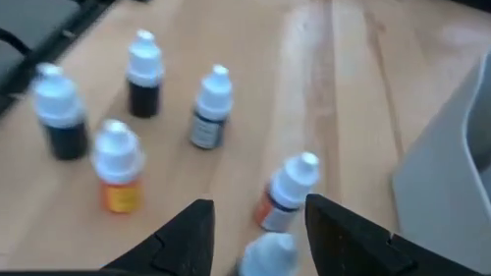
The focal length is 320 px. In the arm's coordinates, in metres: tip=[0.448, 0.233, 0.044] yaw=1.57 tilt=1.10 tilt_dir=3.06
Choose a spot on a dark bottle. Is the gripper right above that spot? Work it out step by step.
Dark bottle: pixel (260, 268)
Going straight down, the gripper lands at: (236, 259)
Error right in the image ≈ 0.001 m
Error up in the image ≈ -0.017 m
Image right, in the arm's axes = (cos(yaw), sin(yaw)) = (cos(1.57), sin(1.57)) = (0.001, 1.000)
Image up, in the arm's axes = (-sin(yaw), cos(yaw)) = (-1.000, 0.001)
Move = error right * image right + error up * image up = 0.001 * (0.001, 1.000) + (-0.017) * (-1.000, 0.001) = (0.017, 0.001) m
Target = tip + move = (0.448, 0.233) + (0.017, 0.001) = (0.465, 0.234) m
Distance to move = sqrt(0.017^2 + 0.001^2) = 0.017 m
Lined up (within 0.02 m)? 0.017 < 0.02, so yes
